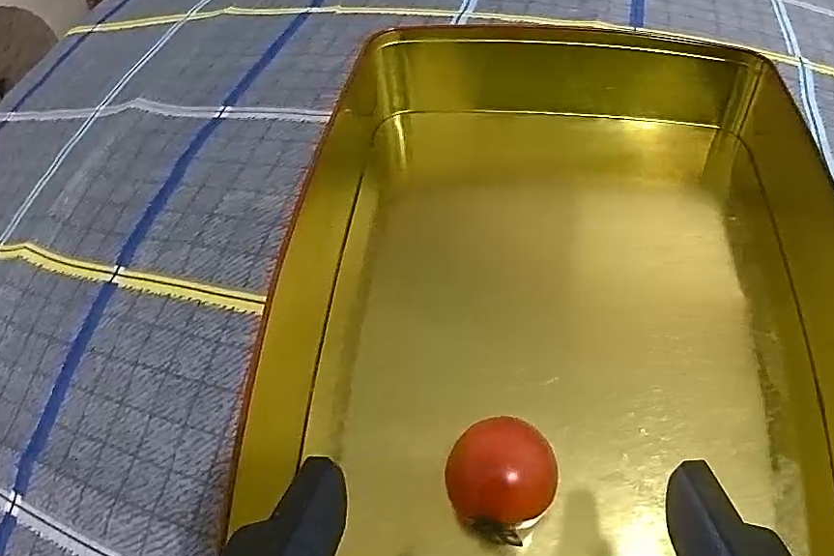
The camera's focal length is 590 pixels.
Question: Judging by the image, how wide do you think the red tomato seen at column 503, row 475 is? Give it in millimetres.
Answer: 30mm

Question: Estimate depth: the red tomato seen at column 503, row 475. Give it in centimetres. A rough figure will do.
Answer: 15cm

